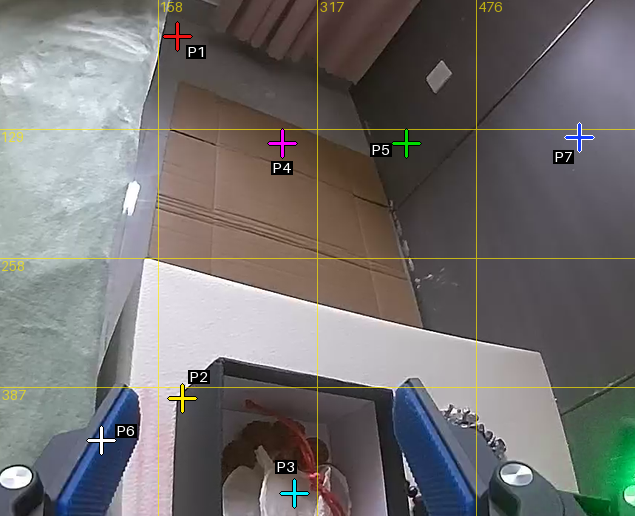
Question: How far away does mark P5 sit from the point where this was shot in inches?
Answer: 54.8 inches

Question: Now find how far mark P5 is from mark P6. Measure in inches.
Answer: 55.4 inches

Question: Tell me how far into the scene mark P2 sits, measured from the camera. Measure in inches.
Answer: 8.7 inches

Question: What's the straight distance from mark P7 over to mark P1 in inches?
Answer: 49.7 inches

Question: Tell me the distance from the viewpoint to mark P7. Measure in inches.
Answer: 33.6 inches

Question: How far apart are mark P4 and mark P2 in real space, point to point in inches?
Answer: 45.0 inches

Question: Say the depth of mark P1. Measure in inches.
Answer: 53.8 inches

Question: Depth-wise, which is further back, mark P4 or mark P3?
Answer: mark P4

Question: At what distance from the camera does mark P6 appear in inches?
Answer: 3.3 inches

